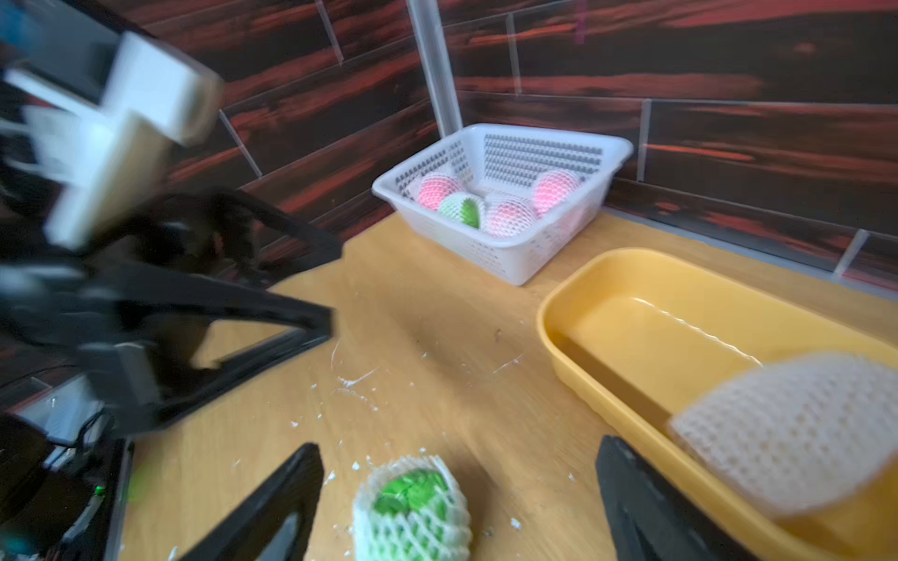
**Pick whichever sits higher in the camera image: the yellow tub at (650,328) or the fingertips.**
the yellow tub at (650,328)

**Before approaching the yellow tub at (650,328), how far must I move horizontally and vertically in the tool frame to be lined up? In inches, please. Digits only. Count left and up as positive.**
[-8.0, -4.1]

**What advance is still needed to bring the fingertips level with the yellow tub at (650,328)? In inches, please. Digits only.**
8.4

